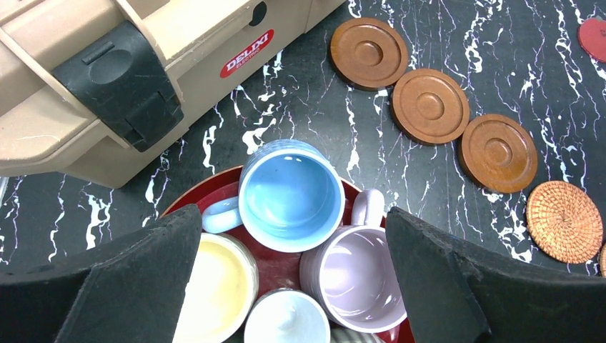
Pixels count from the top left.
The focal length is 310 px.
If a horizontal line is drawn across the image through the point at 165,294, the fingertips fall above it.
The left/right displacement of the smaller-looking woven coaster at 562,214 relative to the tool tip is 34.9 cm right.
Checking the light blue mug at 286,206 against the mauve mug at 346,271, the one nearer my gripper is the light blue mug.
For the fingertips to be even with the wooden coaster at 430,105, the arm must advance 25.4 cm.
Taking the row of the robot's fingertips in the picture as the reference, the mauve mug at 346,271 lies below it.
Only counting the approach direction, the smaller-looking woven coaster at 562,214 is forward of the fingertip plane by 13.3 cm.
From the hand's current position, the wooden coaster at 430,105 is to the right.
